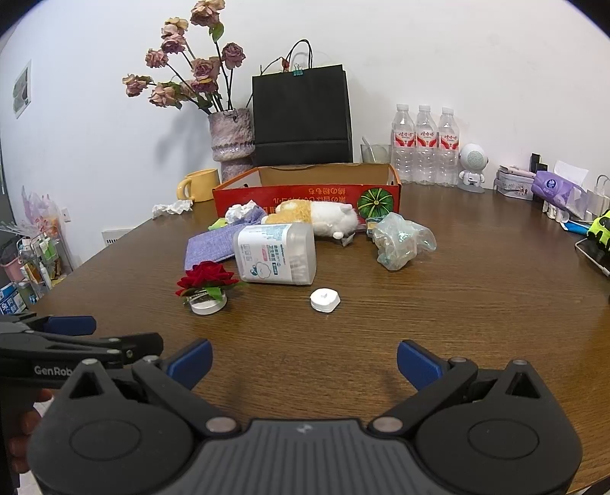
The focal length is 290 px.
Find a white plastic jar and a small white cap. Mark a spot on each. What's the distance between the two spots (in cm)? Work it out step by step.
White plastic jar: pixel (278, 253), depth ≈ 29.7 cm
Small white cap: pixel (325, 299), depth ≈ 28.0 cm
Gap in the image plane ≈ 6.7 cm
Depth gap = 29.7 - 28.0 = 1.7 cm
Total distance = √(gap in the image plane² + depth gap²) = √(6.7² + 1.7²) = 6.9 cm
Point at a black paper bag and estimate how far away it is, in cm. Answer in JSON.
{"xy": [301, 114], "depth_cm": 64.4}
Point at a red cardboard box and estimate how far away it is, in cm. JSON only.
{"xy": [346, 176], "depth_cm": 63.4}
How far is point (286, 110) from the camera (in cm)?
64.9
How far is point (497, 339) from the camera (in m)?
0.214
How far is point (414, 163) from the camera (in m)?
0.693
